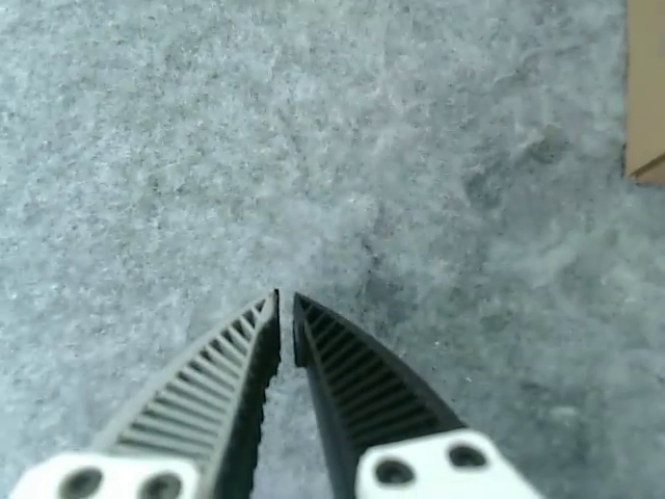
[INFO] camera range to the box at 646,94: 0.141m.
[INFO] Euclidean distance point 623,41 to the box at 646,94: 0.029m.
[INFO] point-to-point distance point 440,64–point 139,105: 0.103m.
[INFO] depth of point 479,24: 0.161m.
